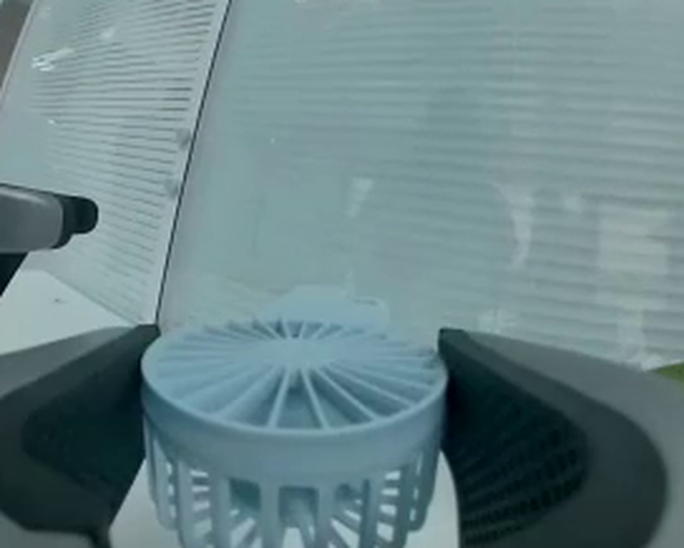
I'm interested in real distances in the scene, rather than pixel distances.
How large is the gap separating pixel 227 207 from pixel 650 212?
0.621m

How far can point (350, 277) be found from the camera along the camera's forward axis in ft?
1.836

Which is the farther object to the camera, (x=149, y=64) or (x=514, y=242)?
(x=149, y=64)

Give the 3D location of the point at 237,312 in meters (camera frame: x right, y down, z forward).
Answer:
(-0.170, 0.069, 0.631)

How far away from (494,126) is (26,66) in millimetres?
1469

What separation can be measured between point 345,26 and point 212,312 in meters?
0.538

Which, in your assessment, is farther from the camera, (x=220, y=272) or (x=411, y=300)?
(x=220, y=272)

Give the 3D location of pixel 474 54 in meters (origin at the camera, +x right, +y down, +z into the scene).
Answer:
(0.198, -0.300, 0.466)

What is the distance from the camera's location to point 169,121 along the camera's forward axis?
0.660 meters

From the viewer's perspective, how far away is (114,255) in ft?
2.366

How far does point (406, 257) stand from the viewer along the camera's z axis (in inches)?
20.88

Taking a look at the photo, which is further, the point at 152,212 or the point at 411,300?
the point at 152,212

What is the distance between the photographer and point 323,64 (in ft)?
1.796

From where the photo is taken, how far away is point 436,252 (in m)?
0.515

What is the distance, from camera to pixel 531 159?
45.9cm

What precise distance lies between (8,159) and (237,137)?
0.956 m

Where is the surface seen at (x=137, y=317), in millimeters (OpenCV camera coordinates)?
(-388, 102, 693)

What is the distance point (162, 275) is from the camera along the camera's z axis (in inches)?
26.08

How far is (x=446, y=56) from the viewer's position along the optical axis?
0.480 meters

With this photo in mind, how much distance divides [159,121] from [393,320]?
1.916 feet

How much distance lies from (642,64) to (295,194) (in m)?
0.537
